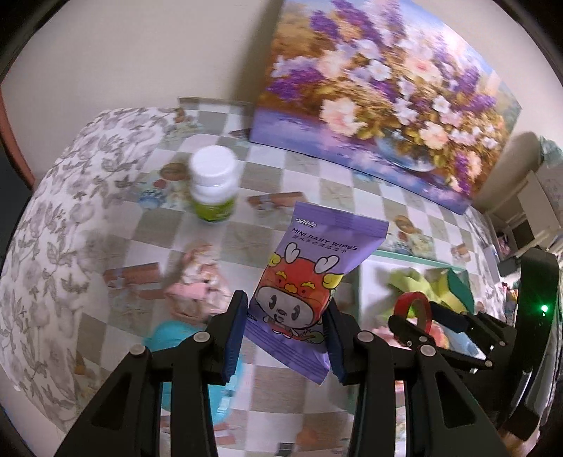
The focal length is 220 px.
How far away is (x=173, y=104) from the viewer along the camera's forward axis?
0.396 meters

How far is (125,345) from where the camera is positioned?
19.3 centimetres

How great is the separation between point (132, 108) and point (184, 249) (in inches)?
17.88

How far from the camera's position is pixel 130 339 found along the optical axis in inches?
7.80

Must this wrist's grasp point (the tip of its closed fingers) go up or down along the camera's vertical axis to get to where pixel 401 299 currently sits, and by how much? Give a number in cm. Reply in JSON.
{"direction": "down", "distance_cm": 2.2}

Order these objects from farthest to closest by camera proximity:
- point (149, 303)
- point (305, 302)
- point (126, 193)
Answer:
point (126, 193)
point (149, 303)
point (305, 302)

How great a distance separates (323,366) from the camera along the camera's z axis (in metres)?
0.091

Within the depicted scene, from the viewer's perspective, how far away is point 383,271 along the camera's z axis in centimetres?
31.1

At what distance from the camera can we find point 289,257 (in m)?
0.108

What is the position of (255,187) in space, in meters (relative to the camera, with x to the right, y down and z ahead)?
(-0.040, -0.086, 0.334)

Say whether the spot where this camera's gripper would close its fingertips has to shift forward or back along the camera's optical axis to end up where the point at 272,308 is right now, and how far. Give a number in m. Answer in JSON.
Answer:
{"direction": "back", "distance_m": 0.025}

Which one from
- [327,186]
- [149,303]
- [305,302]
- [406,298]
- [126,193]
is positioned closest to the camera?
[305,302]

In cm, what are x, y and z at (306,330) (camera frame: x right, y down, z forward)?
(1.2, 4.3, 9.7)

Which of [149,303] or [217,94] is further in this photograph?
[217,94]

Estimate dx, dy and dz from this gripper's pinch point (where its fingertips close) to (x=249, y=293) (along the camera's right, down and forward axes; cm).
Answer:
(-3.8, 3.0, 13.1)

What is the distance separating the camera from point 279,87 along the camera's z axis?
0.978 ft

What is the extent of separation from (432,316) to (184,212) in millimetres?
343

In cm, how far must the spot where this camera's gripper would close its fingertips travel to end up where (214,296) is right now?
13.1

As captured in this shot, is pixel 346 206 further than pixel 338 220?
Yes

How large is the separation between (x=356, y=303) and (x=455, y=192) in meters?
0.421

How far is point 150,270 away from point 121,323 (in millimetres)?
83

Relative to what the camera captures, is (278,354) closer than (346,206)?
Yes

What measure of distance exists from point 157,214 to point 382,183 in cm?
42.5

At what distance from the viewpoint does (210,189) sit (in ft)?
0.733

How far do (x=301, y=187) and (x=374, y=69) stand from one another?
258 mm

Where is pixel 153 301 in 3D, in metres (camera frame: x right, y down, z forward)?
(-0.158, 0.075, 0.227)

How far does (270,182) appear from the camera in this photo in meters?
0.344
